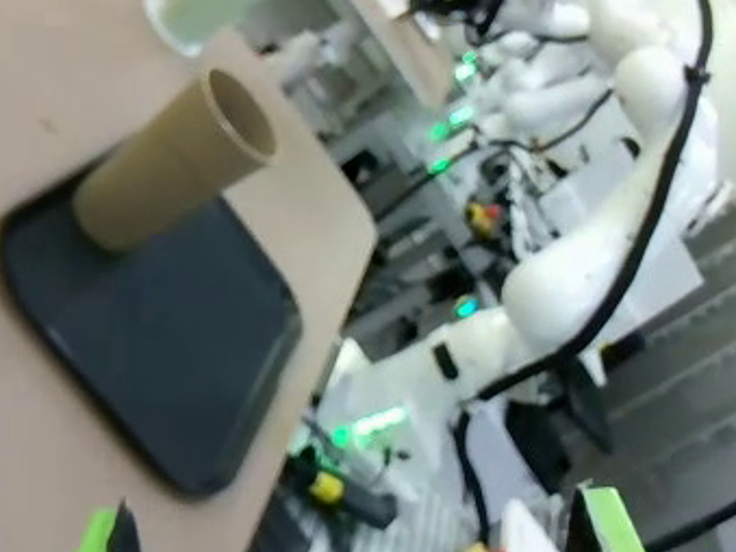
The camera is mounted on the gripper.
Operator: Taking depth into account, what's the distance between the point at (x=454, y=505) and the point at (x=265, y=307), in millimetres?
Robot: They're about 688 mm apart.
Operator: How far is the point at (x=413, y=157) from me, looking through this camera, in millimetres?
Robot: Roughly 2400 mm from the viewpoint.
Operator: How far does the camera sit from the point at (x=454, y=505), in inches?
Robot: Close to 51.9 in.
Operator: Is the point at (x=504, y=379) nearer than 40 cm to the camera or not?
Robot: No
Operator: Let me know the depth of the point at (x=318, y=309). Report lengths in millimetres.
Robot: The point at (x=318, y=309) sits about 894 mm away.
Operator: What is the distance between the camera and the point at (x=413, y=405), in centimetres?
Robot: I'd say 108.1 cm.
